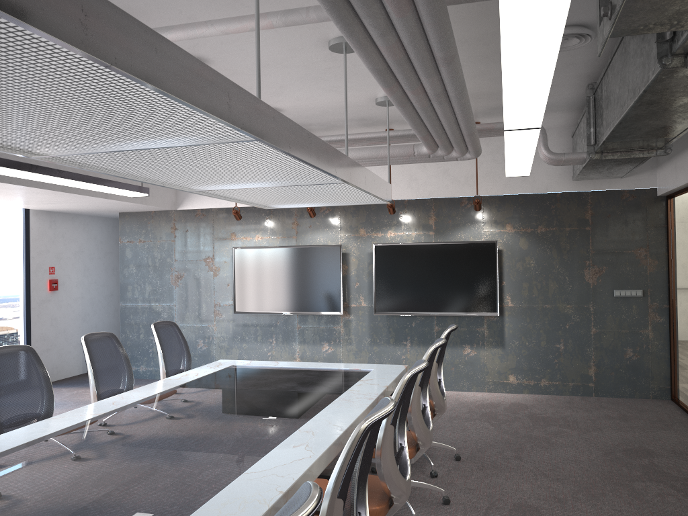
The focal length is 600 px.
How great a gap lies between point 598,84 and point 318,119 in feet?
9.80

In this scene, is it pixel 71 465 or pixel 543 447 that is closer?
pixel 71 465

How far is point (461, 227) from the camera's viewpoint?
7773 millimetres

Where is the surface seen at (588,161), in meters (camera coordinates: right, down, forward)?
(2.45, -0.97, 5.99)

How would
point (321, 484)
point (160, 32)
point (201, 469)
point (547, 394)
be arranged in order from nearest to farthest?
point (201, 469) < point (321, 484) < point (160, 32) < point (547, 394)

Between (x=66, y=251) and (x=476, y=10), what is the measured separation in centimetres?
759

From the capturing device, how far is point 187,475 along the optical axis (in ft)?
8.81

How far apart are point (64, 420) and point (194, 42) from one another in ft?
9.10

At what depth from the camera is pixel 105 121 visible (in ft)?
8.34

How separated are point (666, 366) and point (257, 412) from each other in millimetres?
5523

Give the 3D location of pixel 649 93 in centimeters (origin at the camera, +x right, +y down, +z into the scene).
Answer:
(182, -98, 356)

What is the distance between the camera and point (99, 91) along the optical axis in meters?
2.12

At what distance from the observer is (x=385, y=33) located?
2902mm

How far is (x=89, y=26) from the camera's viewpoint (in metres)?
1.69

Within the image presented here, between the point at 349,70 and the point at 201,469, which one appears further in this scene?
the point at 349,70

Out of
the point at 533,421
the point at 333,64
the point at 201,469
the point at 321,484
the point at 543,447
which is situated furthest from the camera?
the point at 533,421

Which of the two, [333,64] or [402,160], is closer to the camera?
[333,64]

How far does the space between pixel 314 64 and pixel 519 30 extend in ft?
10.5

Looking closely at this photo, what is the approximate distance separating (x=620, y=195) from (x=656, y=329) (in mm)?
1674

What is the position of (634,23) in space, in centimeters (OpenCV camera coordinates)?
(122, -98, 250)

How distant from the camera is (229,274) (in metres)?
8.66

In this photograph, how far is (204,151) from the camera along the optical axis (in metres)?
3.25

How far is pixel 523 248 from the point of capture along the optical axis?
7564mm
